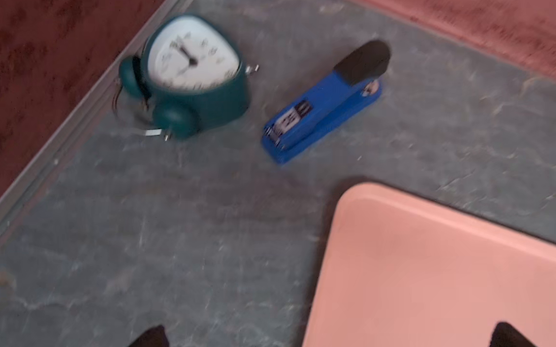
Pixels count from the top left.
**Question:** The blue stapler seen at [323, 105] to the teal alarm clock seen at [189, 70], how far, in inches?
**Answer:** Approximately 4.6 in

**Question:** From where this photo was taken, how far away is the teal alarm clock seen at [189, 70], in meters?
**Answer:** Approximately 0.287 m

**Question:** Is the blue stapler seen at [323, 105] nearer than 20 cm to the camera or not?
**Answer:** No

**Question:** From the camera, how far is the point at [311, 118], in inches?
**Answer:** Approximately 11.4 in

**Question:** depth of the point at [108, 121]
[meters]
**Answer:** Approximately 0.319 m

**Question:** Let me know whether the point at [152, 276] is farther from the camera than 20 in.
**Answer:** No

